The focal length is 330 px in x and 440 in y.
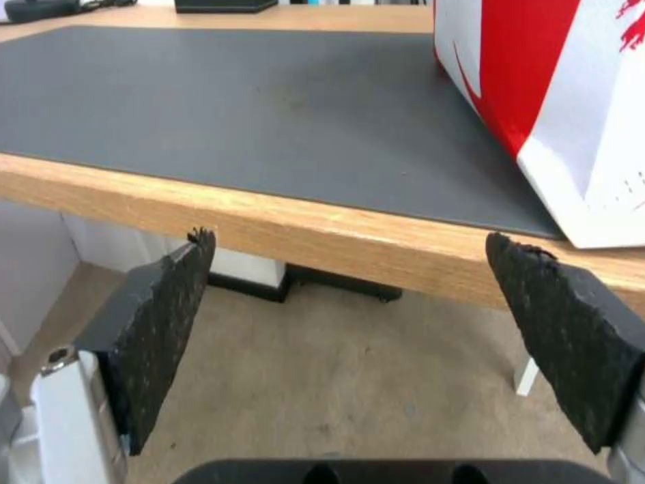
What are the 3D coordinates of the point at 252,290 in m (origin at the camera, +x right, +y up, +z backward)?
(-0.273, -0.141, -1.302)

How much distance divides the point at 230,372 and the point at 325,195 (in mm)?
986

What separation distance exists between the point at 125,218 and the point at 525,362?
105.9cm

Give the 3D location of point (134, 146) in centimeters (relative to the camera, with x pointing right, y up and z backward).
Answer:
(-16.2, 6.2, -28.9)

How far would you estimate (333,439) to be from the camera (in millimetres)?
931

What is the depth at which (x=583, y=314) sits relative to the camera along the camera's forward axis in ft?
0.27

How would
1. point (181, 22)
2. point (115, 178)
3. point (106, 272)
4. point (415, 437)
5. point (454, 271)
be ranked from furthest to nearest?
1. point (106, 272)
2. point (415, 437)
3. point (181, 22)
4. point (115, 178)
5. point (454, 271)

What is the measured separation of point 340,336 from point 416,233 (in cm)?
101.3

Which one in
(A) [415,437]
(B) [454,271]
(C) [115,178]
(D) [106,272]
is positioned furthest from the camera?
(D) [106,272]

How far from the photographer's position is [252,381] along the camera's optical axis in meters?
1.06

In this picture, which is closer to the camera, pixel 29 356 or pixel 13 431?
pixel 13 431

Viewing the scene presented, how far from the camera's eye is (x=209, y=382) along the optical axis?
1067mm

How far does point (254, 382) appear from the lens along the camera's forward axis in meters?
1.06

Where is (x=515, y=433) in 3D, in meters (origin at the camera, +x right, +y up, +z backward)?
(0.542, -0.402, -0.924)

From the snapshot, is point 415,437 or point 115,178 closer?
point 115,178

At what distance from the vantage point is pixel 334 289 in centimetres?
130.9

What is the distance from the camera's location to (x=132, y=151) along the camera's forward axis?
11.04 inches

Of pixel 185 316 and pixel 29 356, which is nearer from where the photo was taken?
pixel 185 316

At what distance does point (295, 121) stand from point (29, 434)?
10.38 inches

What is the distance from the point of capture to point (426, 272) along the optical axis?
0.596 ft

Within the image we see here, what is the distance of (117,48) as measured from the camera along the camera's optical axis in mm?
526

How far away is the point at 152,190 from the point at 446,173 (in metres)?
0.21

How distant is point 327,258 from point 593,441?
0.452 feet
